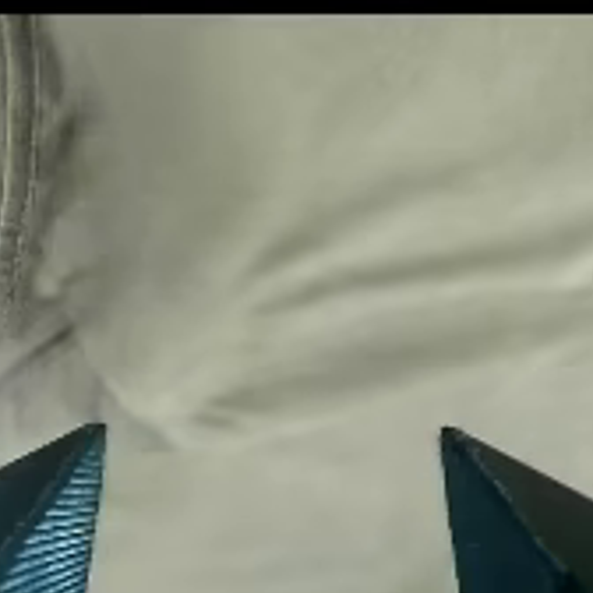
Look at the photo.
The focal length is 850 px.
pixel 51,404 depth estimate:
23.0 cm
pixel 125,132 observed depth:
19.3 cm
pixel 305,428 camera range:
26.3 cm
